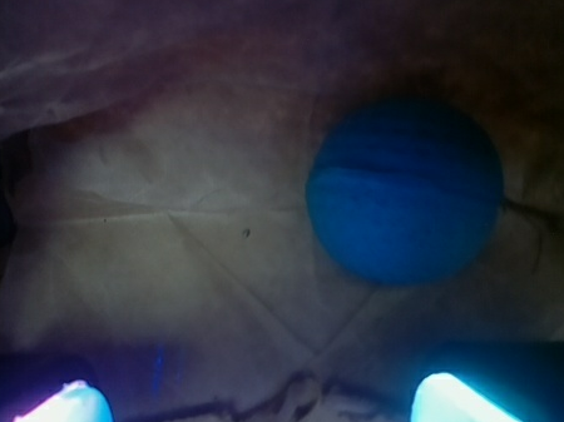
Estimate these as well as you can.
How far is the blue ball from me, looking through this camera? Report lengths in cm. Leave out the unit.

7.8

need width of the blue ball
Report lengths in cm. Leave out the unit.

3.8

